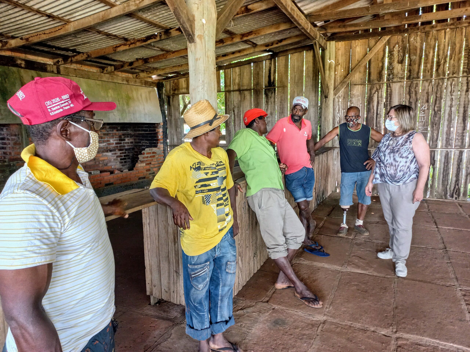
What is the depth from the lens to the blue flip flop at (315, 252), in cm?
386.5
